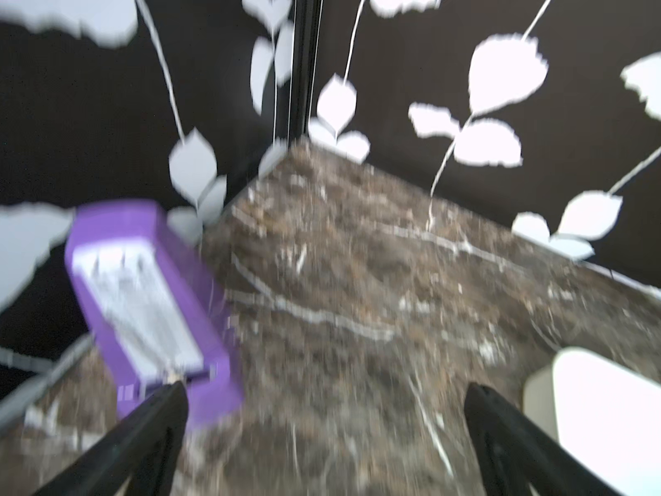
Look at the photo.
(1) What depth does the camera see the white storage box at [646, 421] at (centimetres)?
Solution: Roughly 32.2 centimetres from the viewpoint.
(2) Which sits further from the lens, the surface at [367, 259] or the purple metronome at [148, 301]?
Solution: The more distant is the surface at [367, 259].
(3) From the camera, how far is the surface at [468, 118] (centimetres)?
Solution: Approximately 43.9 centimetres.
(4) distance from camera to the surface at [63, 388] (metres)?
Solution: Estimated at 0.257 metres.
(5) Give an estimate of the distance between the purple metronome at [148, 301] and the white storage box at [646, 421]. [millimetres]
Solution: Looks like 519 millimetres.
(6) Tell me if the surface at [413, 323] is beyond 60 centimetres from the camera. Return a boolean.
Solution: False
